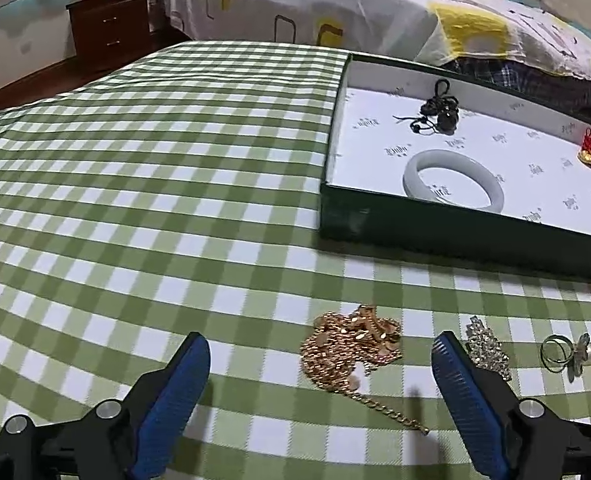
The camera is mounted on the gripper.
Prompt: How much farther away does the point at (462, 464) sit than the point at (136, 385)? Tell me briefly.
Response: Approximately 0.9 inches.

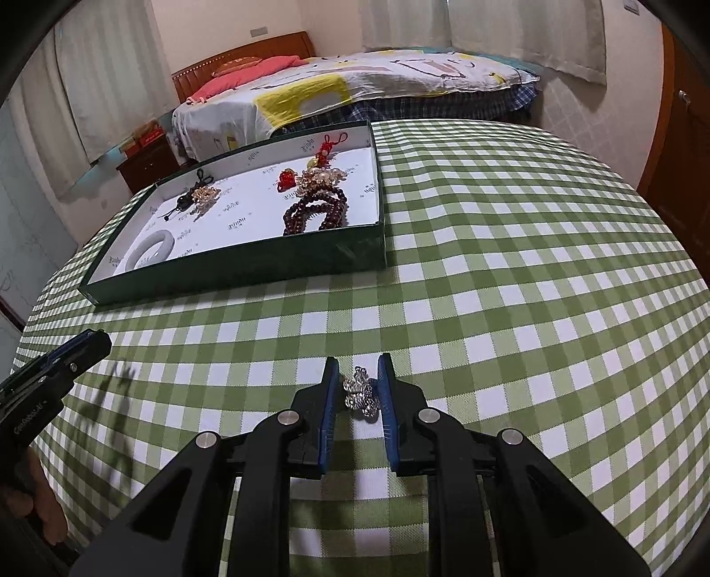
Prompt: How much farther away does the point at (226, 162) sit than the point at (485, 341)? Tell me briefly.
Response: Approximately 6.6 inches.

